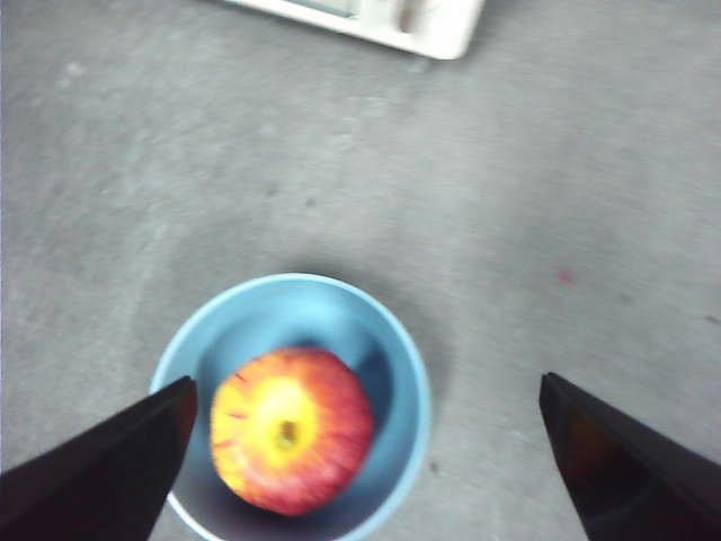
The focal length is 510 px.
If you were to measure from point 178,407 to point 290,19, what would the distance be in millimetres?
297

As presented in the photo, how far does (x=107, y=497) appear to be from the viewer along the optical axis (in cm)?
8.8

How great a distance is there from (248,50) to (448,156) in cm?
14.6

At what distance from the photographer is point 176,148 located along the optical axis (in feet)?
1.010

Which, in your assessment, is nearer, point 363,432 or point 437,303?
point 363,432

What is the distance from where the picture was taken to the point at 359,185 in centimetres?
31.1

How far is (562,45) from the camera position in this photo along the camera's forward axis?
0.346 meters

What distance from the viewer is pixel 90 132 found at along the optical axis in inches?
12.05

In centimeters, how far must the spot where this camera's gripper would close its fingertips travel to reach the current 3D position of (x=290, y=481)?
10.5

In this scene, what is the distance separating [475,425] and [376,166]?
0.535ft

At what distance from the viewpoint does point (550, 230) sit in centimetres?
31.1

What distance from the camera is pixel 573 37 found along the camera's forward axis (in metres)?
0.349

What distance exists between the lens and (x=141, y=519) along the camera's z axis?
0.324 ft

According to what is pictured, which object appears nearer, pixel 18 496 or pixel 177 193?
pixel 18 496

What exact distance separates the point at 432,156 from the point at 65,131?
22.1 centimetres

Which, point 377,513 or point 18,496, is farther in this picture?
point 377,513

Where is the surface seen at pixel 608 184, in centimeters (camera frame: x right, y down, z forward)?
(15.1, -5.4, 32.2)

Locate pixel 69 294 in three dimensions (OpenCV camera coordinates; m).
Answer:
(-0.165, 0.014, 0.282)

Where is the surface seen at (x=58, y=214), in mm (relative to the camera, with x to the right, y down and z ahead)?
(-178, -31, 292)

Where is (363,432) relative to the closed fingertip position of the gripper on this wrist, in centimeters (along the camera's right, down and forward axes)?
(-0.4, 4.0, 9.4)

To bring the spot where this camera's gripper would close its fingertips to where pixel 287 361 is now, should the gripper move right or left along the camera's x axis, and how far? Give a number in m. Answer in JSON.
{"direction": "left", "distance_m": 0.036}

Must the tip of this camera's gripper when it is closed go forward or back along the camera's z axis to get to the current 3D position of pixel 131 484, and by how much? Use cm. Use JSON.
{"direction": "back", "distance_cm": 2.9}

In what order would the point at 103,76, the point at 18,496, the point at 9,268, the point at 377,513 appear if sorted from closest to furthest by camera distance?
the point at 18,496, the point at 377,513, the point at 9,268, the point at 103,76

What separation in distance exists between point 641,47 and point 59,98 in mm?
381

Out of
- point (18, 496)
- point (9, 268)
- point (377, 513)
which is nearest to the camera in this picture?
point (18, 496)

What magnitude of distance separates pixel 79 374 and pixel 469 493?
21.6 cm

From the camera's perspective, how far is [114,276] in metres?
0.286
